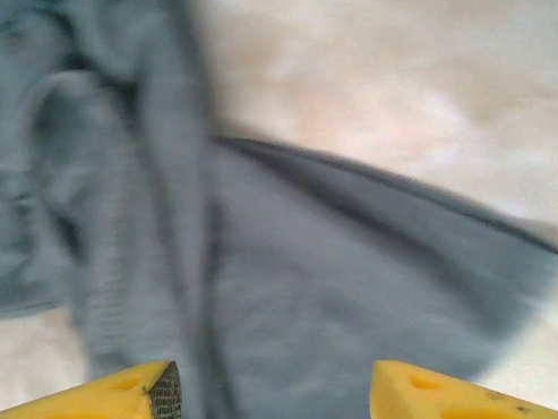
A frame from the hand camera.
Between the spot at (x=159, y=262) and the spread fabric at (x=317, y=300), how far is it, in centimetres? 9.1
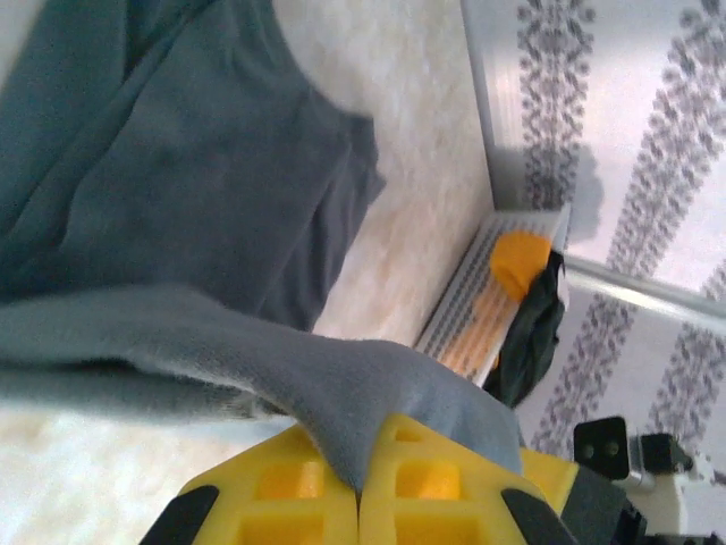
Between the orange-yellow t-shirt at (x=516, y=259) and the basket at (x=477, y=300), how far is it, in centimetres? 7.4
